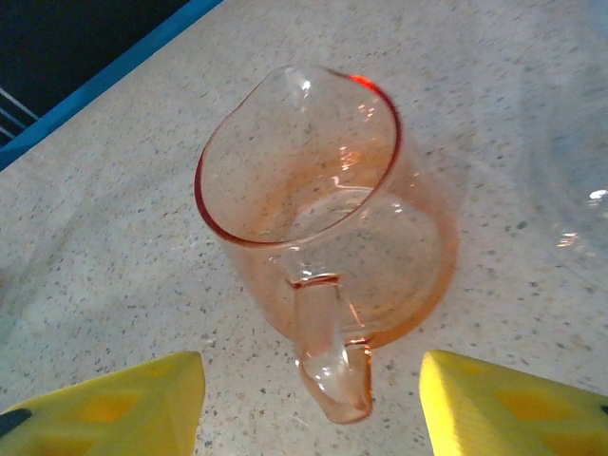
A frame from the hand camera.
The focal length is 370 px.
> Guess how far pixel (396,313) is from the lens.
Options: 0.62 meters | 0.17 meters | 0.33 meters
0.17 meters
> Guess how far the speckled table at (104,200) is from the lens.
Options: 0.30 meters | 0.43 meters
0.30 meters
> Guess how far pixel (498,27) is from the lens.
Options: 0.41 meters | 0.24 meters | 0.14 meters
0.24 meters
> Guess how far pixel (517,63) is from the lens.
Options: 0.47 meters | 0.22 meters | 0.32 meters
0.22 meters
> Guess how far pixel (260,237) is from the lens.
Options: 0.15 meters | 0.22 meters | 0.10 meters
0.22 meters
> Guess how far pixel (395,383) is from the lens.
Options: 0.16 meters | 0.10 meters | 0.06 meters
0.16 meters
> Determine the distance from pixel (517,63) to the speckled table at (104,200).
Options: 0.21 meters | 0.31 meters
0.31 meters
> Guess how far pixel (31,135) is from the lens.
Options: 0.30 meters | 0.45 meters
0.45 meters
